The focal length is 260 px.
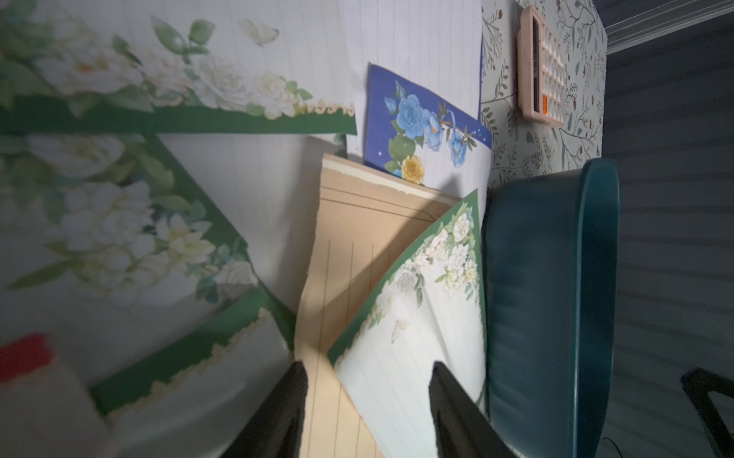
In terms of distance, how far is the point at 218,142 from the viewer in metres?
0.085

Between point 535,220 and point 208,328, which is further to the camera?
point 535,220

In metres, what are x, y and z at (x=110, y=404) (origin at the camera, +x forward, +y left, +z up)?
(0.069, 0.068, -0.044)

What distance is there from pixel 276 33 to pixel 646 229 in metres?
0.749

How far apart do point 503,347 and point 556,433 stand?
0.056 meters

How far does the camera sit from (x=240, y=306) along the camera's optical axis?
8.7cm

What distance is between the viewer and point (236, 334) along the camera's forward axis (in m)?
0.085

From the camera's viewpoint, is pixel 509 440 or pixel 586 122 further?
pixel 586 122

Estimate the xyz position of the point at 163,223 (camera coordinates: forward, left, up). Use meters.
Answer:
(0.076, 0.060, 0.002)

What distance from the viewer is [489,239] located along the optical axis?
0.205 m

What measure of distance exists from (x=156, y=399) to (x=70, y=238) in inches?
1.85

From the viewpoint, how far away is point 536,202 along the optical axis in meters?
0.177

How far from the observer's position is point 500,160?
0.226m

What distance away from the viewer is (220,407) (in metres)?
0.084

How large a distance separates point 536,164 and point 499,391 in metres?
0.221

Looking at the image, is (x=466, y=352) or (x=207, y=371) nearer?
(x=207, y=371)

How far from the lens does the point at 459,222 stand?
0.155m

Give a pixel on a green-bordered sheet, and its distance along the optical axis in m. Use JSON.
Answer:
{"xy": [429, 317], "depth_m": 0.145}

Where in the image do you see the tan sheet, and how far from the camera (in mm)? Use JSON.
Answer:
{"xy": [358, 245], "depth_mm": 116}
